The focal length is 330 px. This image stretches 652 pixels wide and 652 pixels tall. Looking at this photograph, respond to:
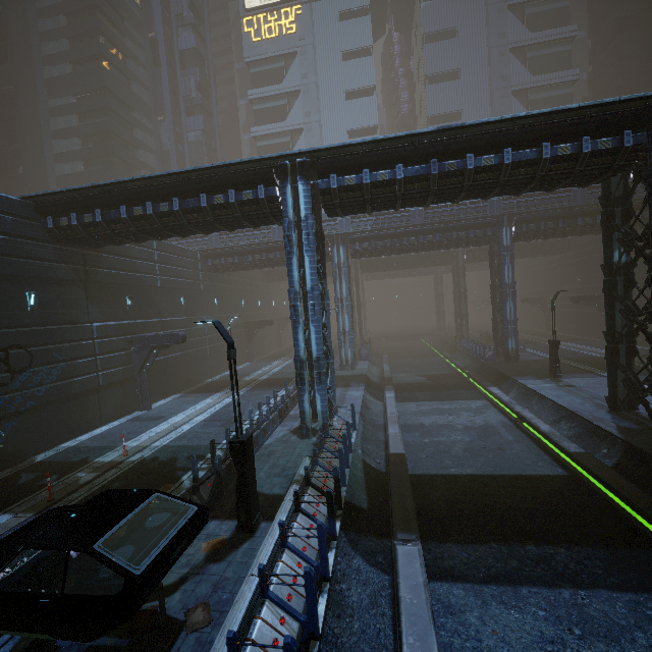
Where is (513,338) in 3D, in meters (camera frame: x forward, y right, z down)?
(26.75, 15.42, 1.04)

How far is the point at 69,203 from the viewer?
15.3 meters

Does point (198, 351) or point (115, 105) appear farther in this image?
point (115, 105)

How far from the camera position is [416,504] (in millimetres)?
10977

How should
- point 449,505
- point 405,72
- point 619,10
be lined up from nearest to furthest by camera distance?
point 449,505
point 619,10
point 405,72

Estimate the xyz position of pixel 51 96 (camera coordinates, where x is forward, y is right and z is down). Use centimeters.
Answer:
(4144, -3490, -2920)

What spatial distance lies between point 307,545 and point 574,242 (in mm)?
45738

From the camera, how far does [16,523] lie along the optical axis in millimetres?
9844

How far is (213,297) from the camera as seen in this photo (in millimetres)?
32562

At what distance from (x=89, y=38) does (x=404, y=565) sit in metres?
61.7

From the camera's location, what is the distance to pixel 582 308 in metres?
37.8

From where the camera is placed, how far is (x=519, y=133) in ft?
39.7

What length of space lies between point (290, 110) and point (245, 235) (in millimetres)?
36125

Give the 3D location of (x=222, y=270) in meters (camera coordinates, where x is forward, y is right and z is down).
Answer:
(31.61, -10.03, -5.38)

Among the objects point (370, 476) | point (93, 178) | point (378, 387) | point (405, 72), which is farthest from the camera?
point (405, 72)

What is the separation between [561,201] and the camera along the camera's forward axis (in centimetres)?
2517

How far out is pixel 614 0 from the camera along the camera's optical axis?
45.0 meters

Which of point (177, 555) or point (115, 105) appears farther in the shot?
point (115, 105)

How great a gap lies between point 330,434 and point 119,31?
60.0m

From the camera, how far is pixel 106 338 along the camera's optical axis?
1938cm

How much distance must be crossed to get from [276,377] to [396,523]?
68.3 feet

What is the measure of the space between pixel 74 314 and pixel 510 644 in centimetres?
2168
